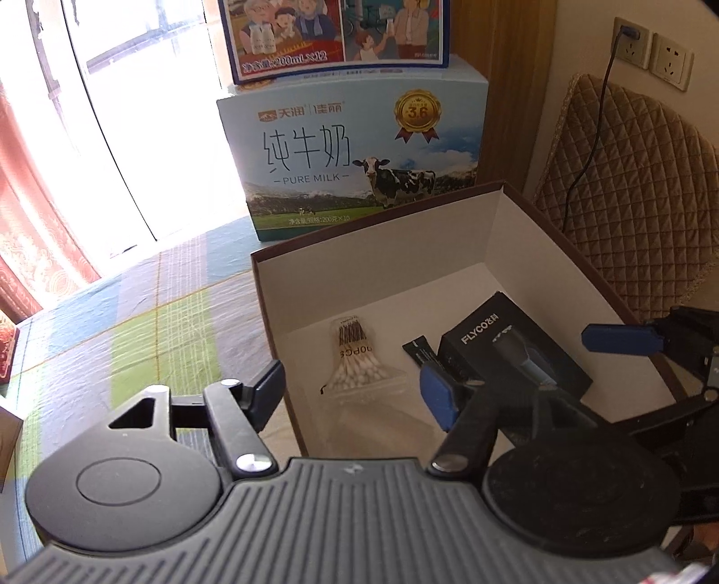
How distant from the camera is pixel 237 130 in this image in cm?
30.1

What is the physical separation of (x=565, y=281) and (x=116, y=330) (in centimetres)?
49.9

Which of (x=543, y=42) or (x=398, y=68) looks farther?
(x=543, y=42)

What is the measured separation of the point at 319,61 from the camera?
277 mm

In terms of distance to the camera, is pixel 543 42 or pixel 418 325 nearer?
pixel 418 325

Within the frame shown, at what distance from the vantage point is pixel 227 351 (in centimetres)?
32.5

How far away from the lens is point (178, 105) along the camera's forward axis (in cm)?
108.6

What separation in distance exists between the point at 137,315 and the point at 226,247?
0.151 metres

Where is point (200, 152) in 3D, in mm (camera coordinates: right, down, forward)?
(-670, -587, 1282)

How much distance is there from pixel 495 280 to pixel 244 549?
1.204ft

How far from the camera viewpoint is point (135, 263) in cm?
42.5

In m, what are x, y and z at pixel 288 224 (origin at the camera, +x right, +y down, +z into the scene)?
(-0.079, -0.075, 0.399)

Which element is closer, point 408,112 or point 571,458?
point 571,458

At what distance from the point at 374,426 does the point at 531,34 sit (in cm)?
69.5

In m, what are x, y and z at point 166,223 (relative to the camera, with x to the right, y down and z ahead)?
(-0.889, -0.299, 1.402)

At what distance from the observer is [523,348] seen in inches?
9.94

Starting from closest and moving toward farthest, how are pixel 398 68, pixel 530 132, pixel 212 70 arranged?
pixel 398 68
pixel 530 132
pixel 212 70

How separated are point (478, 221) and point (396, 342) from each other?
0.145m

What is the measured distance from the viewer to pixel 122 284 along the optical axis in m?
0.399

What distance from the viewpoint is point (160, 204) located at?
1329 mm

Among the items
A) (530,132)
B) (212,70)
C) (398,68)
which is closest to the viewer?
(398,68)

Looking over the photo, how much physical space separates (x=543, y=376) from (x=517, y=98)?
569mm

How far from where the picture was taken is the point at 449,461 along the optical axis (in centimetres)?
6.0
